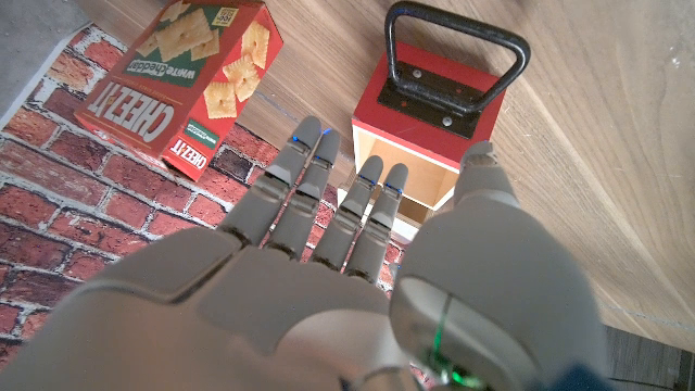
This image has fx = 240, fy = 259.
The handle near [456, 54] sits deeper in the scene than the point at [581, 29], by 5.3 centimeters.
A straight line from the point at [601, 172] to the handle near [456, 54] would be 19.3 centimeters long.
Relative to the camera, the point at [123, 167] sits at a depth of 56.9 centimeters.
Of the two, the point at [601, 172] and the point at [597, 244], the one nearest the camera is the point at [601, 172].
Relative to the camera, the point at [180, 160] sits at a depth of 23.6 centimeters.
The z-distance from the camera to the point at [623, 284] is 44.2 centimeters.
